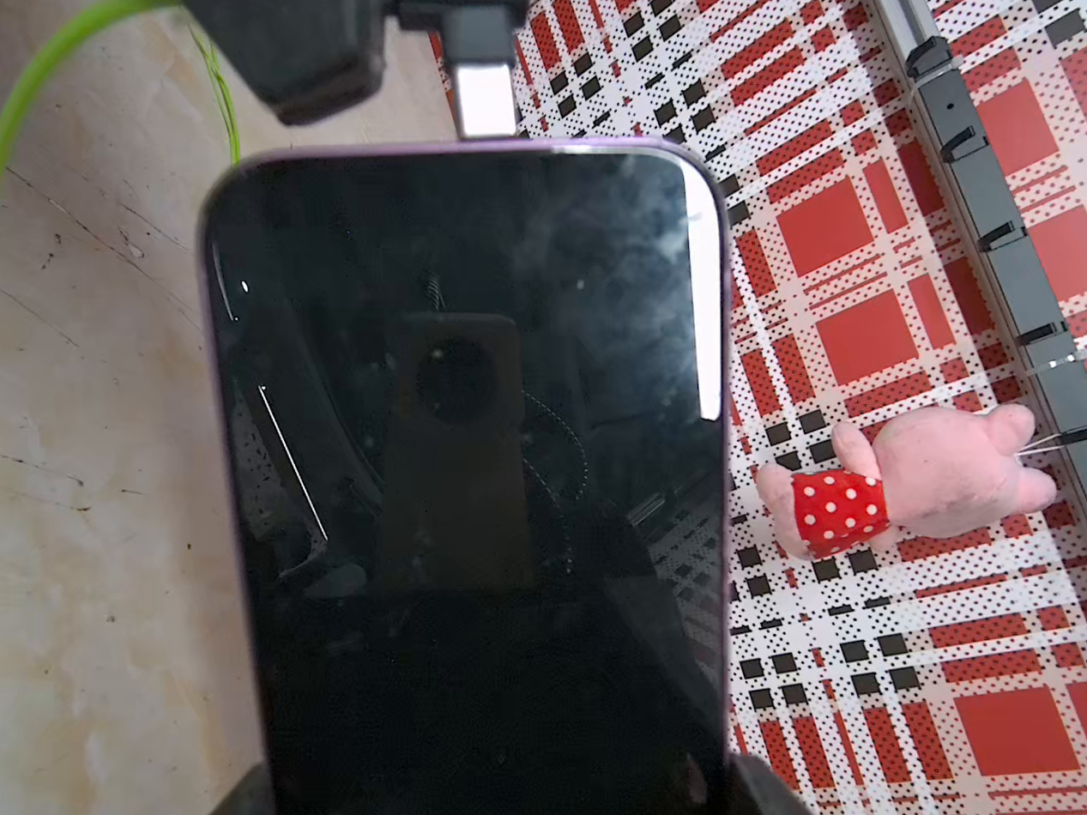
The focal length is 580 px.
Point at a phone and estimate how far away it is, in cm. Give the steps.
Pixel: (468, 309)
Edges: (244, 579), (723, 572)
Size in the image = √((723 - 244)² + (579 - 572)²) = 479 px
True size ≈ 7.2 cm
Distance from the camera = focal length × true size / size in the image = 580 × 7.2 / 479 = 8.7 cm
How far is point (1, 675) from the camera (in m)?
0.198
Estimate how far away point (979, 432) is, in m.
0.449
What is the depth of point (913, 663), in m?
0.548
